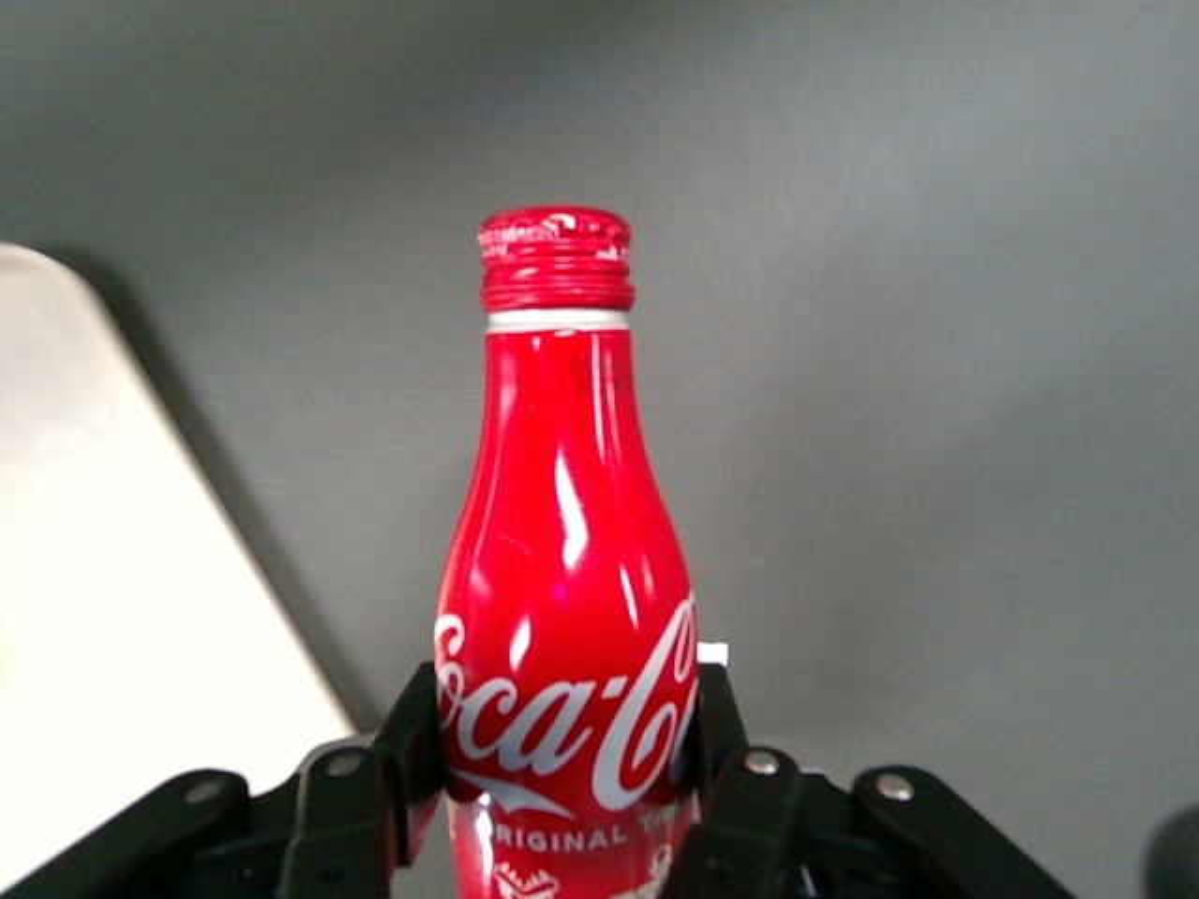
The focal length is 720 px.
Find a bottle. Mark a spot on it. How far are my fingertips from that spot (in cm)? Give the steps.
Where the fingertips would meet: pixel (563, 698), depth ≈ 15.5 cm
Bottle: pixel (564, 635), depth ≈ 11.5 cm
Forward = object depth - fingertip depth = 11.5 - 15.5 = -4.0 cm
Right of the fingertips ≈ 0.3 cm
Down from the fingertips ≈ -2.4 cm
Total distance = sqrt(forward^2 + right^2 + down^2) = sqrt((-4.0)^2 + 0.3^2 + (-2.4)^2) = 4.7 cm
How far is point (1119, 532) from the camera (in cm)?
28.1
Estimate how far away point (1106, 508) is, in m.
0.280
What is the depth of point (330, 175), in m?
0.276
